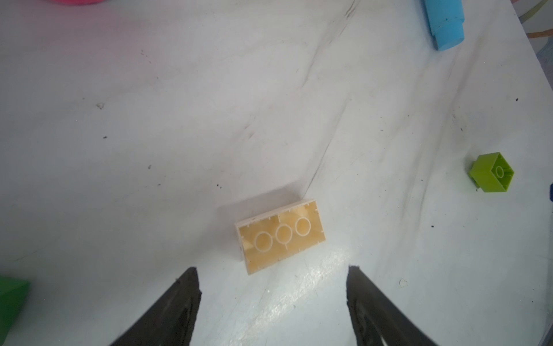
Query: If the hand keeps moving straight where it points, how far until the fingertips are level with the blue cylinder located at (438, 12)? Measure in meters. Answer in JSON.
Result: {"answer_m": 0.233}
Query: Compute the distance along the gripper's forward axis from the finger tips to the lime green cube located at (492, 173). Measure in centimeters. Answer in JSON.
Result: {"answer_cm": 13.6}
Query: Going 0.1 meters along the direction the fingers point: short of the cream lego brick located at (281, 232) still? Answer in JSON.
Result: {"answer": false}
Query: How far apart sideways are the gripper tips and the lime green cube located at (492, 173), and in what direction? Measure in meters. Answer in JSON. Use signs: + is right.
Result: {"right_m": 0.255}
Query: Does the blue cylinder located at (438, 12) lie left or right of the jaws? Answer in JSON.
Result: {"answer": "right"}
